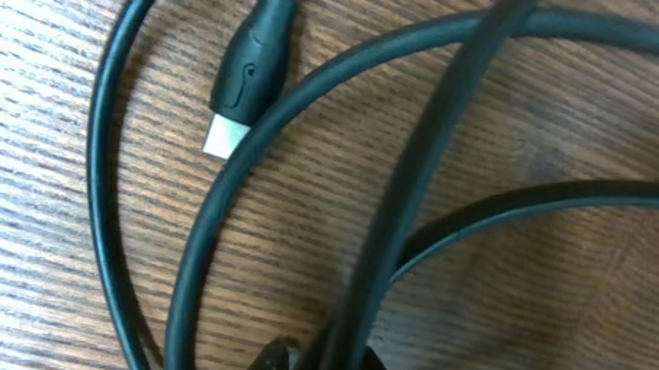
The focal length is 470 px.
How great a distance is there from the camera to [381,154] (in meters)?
0.092

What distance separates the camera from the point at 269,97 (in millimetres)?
81

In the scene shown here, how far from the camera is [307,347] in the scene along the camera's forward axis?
0.088 m

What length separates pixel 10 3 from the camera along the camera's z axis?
0.232ft

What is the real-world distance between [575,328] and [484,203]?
0.149 feet

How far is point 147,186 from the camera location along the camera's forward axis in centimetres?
8.2

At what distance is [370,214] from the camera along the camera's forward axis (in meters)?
0.094

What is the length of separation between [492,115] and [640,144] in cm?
4.0

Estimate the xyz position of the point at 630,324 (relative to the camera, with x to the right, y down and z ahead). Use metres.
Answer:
(0.078, 0.036, 0.120)

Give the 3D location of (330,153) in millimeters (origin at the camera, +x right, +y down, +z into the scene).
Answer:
(0, -6, 89)

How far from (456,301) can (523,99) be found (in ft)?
0.149

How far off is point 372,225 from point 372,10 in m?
0.040

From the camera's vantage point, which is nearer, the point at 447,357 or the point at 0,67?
the point at 0,67

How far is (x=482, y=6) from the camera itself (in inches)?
3.55

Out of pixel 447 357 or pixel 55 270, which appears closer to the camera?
pixel 55 270

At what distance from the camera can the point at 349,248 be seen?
0.310 feet

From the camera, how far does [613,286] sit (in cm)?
11.5

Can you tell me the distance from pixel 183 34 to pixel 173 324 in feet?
0.171

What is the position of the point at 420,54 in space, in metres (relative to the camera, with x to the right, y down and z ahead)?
(0.017, -0.024, 0.089)

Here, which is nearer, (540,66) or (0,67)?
(0,67)
